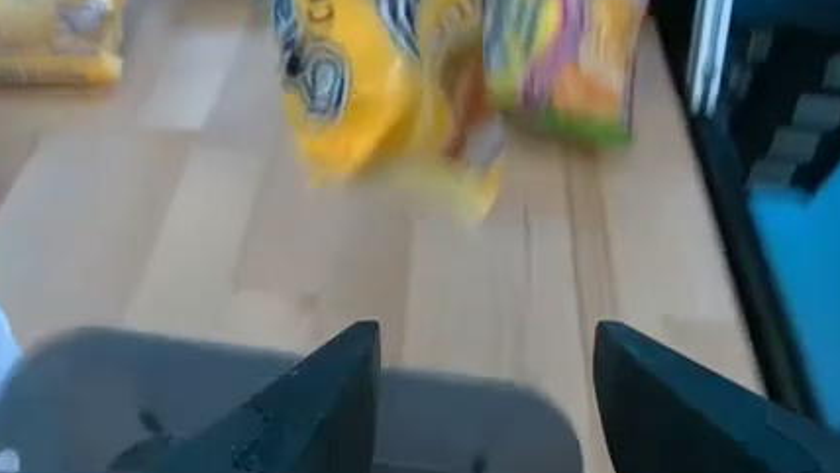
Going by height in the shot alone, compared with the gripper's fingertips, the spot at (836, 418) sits lower.
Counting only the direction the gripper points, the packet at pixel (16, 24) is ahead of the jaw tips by 32 centimeters.
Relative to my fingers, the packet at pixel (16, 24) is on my left.
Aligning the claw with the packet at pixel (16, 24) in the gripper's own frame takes 27 centimeters to the left and 4 centimeters up.
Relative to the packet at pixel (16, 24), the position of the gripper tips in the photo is lower.
